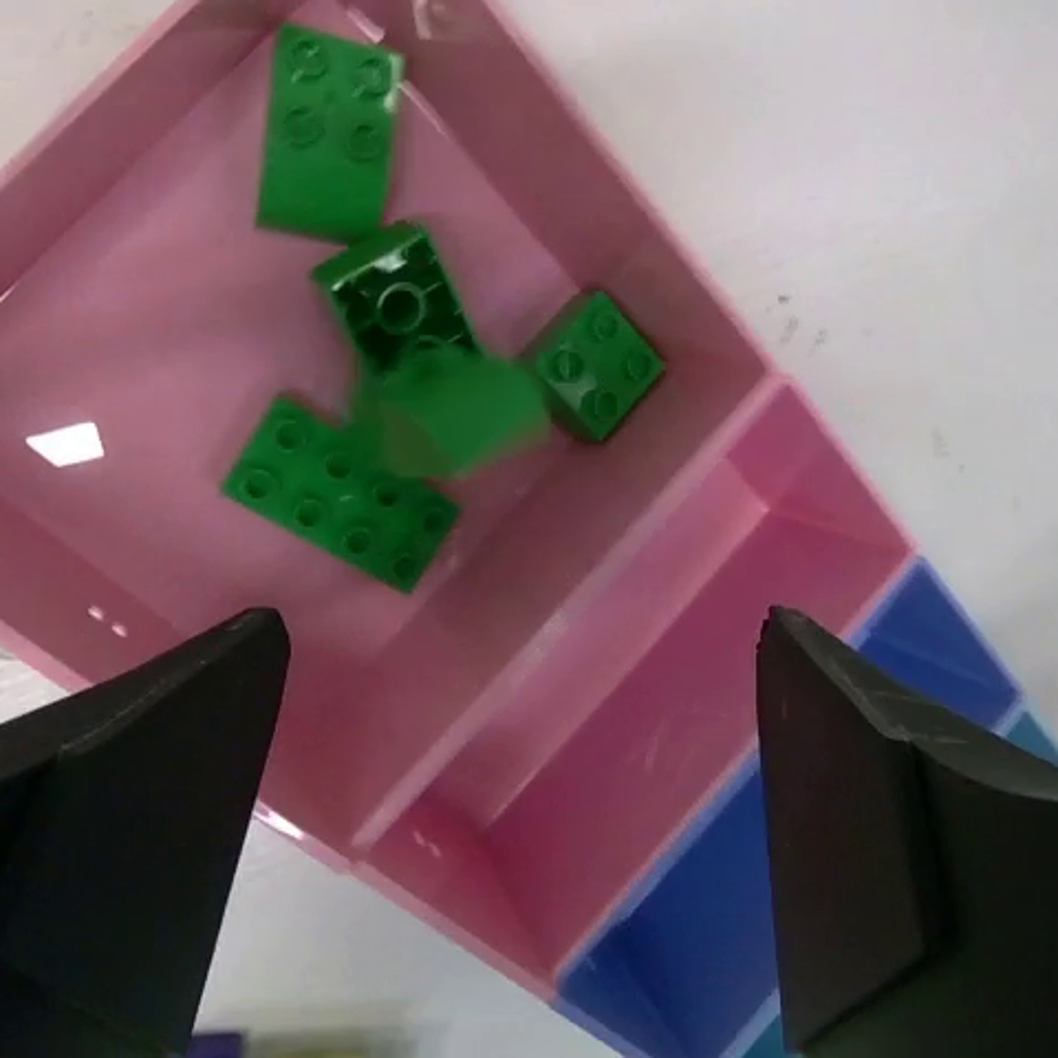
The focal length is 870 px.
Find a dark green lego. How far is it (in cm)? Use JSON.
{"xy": [307, 474], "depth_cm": 24.3}
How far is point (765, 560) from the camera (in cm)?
29.6
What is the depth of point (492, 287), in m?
0.261
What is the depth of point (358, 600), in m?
0.266
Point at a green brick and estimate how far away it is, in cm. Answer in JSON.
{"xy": [596, 364], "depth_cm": 25.4}
